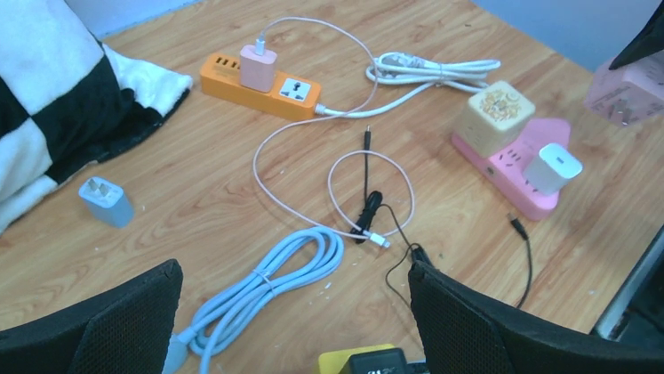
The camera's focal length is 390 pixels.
If columns are counted from the image's right edge, is the orange power strip's column number minus the pink cube adapter's positive or negative?
positive

Numbering the items starting from the image's right edge, which gets number 1, the pink charger seen at x=258, y=66 or the beige cube seen at x=501, y=107?
the beige cube

With pixel rows counted downward from the top edge, which has the larger row number, the white charger seen at x=553, y=166 or the beige cube seen at x=501, y=107?
the white charger

